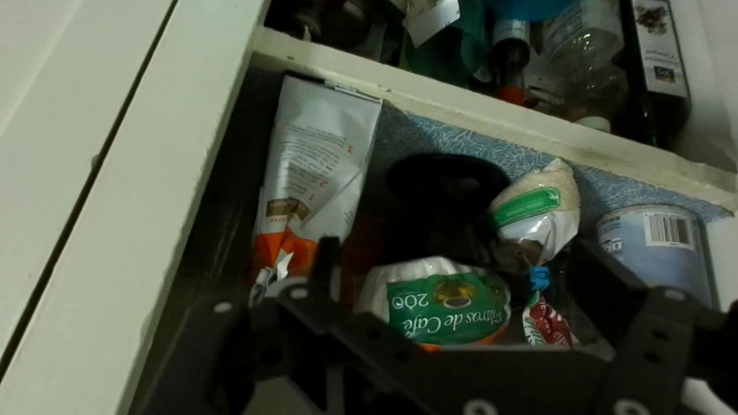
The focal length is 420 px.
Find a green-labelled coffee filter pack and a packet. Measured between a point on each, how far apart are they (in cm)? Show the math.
Green-labelled coffee filter pack: at (450, 306), depth: about 29.6 cm
Packet: at (317, 155), depth: about 27.0 cm
Gap across the image: about 13.6 cm
Depth gap = 29.6 - 27.0 = 2.6 cm
Straight-line distance = sqrt(gap across the image^2 + depth gap^2) = sqrt(13.6^2 + 2.6^2) = 13.8 cm
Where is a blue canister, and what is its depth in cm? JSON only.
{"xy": [651, 248], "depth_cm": 37.3}
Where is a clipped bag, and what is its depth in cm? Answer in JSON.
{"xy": [536, 214], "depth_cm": 35.1}
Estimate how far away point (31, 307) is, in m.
0.18
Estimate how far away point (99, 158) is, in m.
0.21
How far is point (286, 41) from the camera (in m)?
0.29
